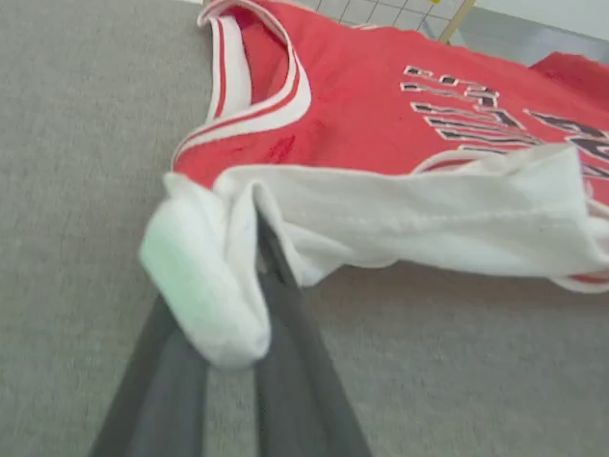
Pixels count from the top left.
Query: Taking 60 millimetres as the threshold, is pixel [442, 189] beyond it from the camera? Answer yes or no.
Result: Yes.
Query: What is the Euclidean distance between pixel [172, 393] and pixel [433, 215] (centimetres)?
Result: The vector from pixel [172, 393] to pixel [433, 215] has a length of 9.3 centimetres.
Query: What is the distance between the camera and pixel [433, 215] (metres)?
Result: From the viewpoint of this photo, pixel [433, 215] is 0.138 metres away.
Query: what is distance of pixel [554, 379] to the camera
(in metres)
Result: From the lens, pixel [554, 379] is about 0.235 metres away.
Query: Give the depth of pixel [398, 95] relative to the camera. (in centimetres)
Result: The camera sees pixel [398, 95] at a depth of 29.3 centimetres.
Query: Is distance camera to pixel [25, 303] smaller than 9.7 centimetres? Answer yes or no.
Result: No.
